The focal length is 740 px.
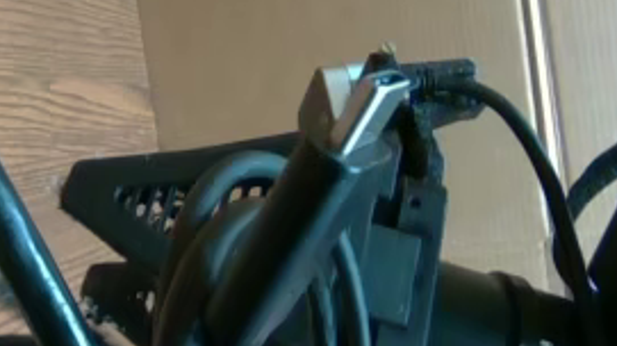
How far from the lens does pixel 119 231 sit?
0.193 metres

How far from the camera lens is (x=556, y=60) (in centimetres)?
82.9

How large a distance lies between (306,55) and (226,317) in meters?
0.797

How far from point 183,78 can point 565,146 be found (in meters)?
0.430

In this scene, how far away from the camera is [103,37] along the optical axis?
791 mm

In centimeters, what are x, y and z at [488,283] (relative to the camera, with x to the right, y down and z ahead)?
(5.3, 3.4, 24.1)

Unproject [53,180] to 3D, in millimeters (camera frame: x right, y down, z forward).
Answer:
(-231, 7, 645)

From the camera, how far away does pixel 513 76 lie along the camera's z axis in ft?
2.746

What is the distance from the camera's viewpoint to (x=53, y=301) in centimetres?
7.8

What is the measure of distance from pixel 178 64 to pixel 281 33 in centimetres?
13.2

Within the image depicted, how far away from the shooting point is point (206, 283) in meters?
0.091

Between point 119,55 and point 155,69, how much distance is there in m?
0.084

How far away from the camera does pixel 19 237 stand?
77mm

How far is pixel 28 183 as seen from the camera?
1.969 ft

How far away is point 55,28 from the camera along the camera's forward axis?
0.680 m

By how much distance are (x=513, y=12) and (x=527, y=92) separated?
3.34 inches

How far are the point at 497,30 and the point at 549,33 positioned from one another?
50 millimetres

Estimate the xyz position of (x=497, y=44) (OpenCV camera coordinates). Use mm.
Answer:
(194, -136, 836)
